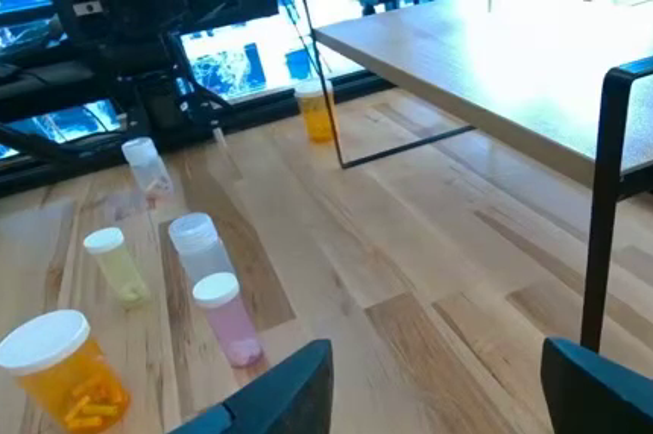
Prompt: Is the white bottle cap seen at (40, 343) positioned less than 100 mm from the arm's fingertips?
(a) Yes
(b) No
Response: (b)

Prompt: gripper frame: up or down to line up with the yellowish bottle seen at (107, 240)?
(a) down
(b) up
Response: (a)

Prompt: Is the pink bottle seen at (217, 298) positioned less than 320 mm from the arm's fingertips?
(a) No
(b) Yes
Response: (b)

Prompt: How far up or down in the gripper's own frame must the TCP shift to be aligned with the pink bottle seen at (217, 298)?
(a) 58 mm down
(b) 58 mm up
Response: (a)

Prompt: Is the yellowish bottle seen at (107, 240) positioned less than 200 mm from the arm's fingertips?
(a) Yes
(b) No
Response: (b)

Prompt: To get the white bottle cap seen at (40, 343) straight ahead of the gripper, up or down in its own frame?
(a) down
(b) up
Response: (a)

